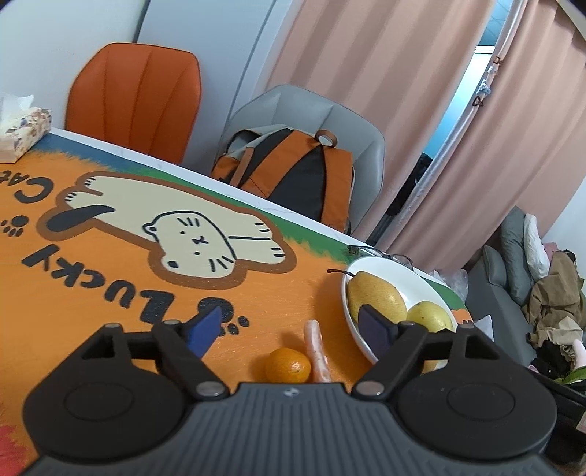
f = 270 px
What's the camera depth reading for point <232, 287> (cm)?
About 29.2 cm
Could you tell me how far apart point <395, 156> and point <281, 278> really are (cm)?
About 135.4 cm
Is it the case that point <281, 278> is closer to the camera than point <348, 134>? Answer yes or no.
Yes
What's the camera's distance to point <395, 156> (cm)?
About 141.7 cm
